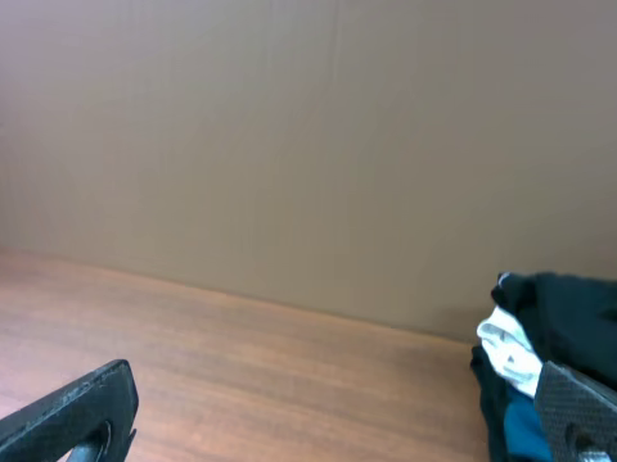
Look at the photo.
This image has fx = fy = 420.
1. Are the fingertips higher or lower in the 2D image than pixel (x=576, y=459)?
The fingertips are higher in the 2D image.
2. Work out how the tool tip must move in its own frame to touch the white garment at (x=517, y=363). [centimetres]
Move 16.6 centimetres to the right, 21.6 centimetres down and 24.4 centimetres forward.
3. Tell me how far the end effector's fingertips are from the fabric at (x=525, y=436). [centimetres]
Distance is 34.4 centimetres.
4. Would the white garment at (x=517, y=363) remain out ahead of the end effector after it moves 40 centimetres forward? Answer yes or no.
No
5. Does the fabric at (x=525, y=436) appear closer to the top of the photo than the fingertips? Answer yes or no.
No.
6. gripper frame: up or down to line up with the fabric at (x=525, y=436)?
In the gripper's frame, the vertical direction toward the fabric at (x=525, y=436) is down.
